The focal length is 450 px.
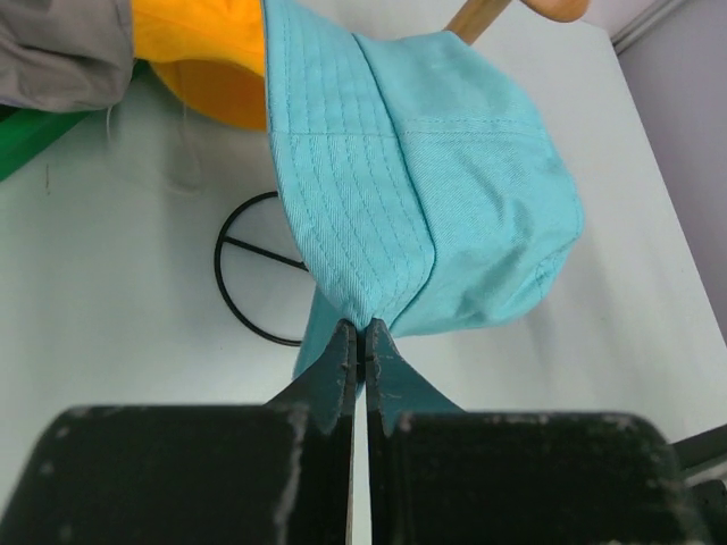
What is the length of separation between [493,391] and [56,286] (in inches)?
15.45

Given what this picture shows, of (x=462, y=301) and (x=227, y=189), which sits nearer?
(x=462, y=301)

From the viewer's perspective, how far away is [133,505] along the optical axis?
30 mm

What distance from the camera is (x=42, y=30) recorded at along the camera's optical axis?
244 millimetres

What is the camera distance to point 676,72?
776 mm

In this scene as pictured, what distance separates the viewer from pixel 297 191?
146 millimetres

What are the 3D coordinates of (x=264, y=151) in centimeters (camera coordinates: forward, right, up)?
(41.9, -9.8, 11.8)

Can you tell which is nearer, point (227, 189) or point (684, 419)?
point (227, 189)

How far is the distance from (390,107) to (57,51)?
0.704 feet

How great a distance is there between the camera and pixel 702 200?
0.74m

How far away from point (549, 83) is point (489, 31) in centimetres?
12.2

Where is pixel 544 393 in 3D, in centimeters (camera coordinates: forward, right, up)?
(48.3, 19.4, -12.8)

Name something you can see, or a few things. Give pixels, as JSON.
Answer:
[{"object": "ring", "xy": [256, 284]}]

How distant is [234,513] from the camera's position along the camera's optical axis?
0.098ft

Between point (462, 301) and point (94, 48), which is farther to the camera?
point (94, 48)

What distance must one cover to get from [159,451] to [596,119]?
2.676 feet

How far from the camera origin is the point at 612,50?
80.5 centimetres

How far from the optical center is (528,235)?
0.17 metres
